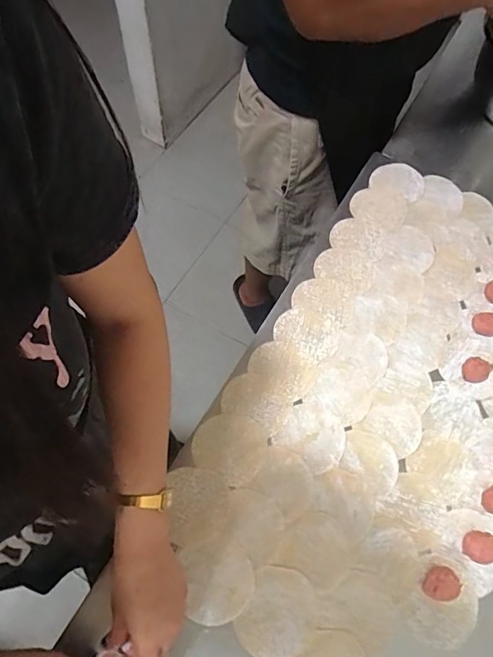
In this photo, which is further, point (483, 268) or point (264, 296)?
point (264, 296)

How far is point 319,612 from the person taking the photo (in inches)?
17.73

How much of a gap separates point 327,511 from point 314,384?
149 millimetres

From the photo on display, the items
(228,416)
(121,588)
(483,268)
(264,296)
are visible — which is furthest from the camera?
(264,296)

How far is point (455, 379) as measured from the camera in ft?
1.860

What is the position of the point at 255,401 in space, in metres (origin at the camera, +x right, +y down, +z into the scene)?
(0.011, 0.091, 0.540)

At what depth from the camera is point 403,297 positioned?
0.608 m

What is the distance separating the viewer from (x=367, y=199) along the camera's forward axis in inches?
26.79

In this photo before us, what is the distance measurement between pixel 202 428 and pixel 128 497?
0.147 meters

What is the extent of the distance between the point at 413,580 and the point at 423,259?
1.369 feet

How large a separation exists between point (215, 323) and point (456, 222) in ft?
3.005

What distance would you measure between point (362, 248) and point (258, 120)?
377 millimetres

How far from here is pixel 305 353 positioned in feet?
1.872

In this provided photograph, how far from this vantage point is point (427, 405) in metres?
0.552

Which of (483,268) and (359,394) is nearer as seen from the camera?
(359,394)

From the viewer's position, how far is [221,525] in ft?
1.572

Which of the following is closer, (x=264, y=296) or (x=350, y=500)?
(x=350, y=500)

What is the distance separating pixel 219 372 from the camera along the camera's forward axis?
4.723 feet

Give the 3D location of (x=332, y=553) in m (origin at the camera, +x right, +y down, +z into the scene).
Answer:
(0.094, 0.245, 0.471)

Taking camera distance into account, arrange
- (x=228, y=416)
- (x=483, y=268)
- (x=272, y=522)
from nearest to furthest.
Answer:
1. (x=272, y=522)
2. (x=228, y=416)
3. (x=483, y=268)

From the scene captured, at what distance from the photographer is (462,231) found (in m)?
0.662

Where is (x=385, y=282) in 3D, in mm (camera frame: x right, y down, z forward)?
(199, -66, 620)

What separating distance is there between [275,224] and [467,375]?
1.991ft
